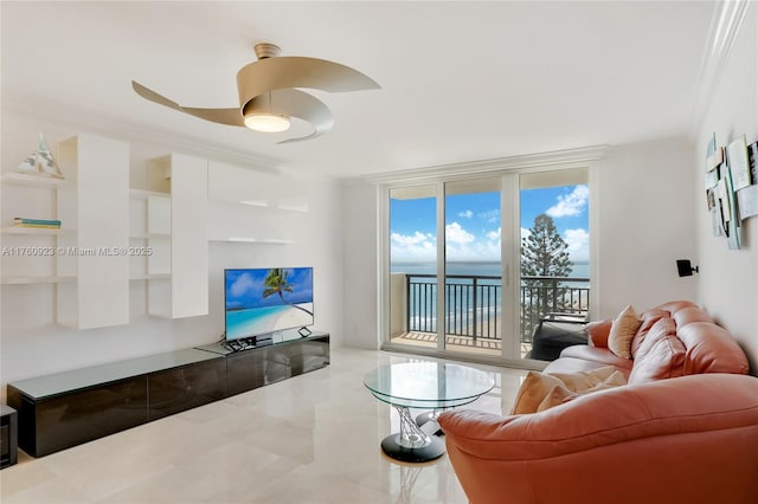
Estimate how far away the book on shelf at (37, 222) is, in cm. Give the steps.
Opposite edges: (13, 221), (61, 224)
Actual span ≈ 33.7 cm
Span in pixels = √((61 - 13)² + (224 - 221)²) = 48 px
Focal length ≈ 420 px
Depth = focal length × actual span / span in pixels = 420 × 33.7 / 48 = 294.9 cm
